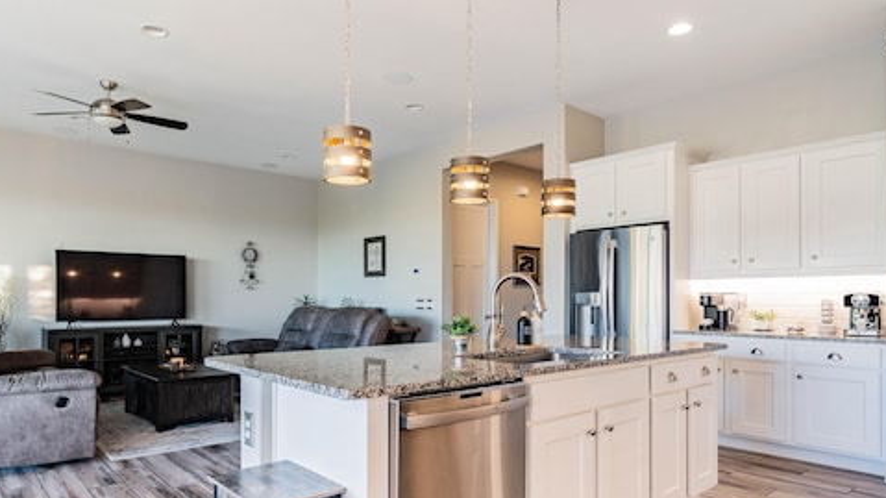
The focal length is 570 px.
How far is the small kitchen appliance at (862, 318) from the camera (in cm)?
405.5
